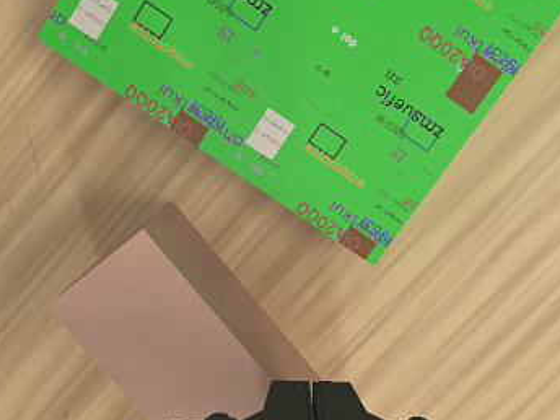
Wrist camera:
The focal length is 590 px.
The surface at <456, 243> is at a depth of 0.204 m.
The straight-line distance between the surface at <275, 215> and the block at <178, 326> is 0.060 m.
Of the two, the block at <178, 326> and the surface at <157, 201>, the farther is the surface at <157, 201>.
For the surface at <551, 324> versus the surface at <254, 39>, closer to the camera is the surface at <254, 39>.
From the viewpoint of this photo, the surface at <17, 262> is 0.200 m away.
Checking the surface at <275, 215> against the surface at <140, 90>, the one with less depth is the surface at <140, 90>.
